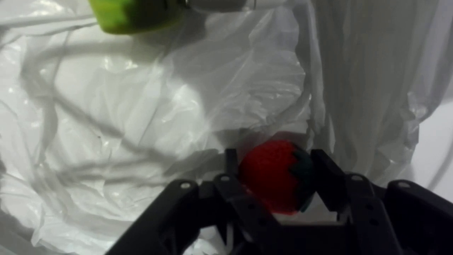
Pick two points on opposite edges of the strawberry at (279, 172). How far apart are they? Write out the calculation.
Physical span ≈ 4.3 cm
Endpoints: (254, 147), (309, 202)
Span in pixels = √((309 - 254)² + (202 - 147)²) = 78 px
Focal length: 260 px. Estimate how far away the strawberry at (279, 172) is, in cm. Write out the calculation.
Distance from the camera = focal length · physical span / span in pixels = 260 · 4.3 / 78 = 14.3 cm
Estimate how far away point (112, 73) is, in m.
0.141
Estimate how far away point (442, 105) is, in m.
0.178
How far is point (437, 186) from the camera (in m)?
0.213
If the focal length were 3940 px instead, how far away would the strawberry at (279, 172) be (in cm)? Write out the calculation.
Distance from the camera = focal length · physical span / span in pixels = 3940 · 4.3 / 78 = 217.2 cm
